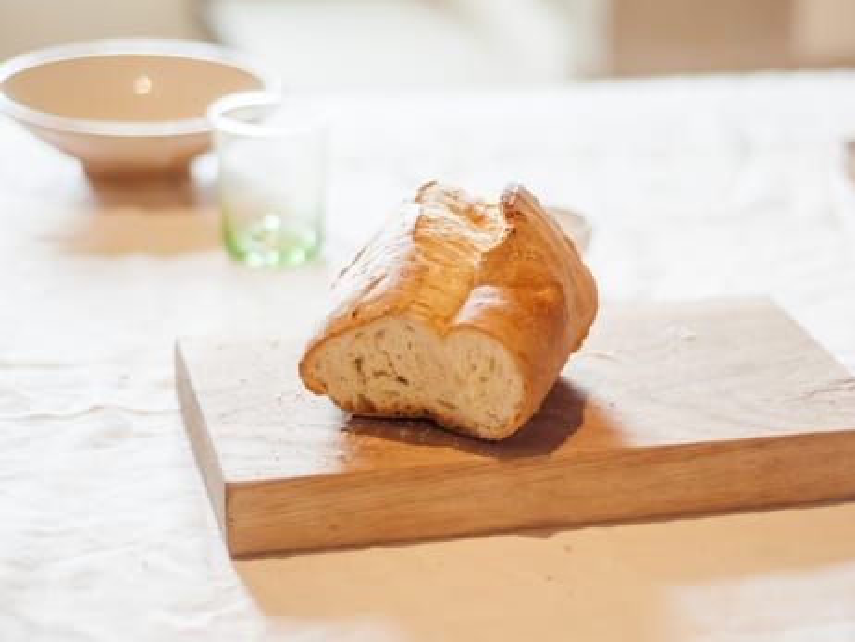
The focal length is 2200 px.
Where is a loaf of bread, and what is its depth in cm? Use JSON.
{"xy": [456, 313], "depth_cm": 104.2}
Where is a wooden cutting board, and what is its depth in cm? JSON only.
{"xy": [565, 461], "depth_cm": 103.6}
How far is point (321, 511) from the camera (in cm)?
101.7
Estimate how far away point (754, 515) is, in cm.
106.5
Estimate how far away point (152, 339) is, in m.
1.250
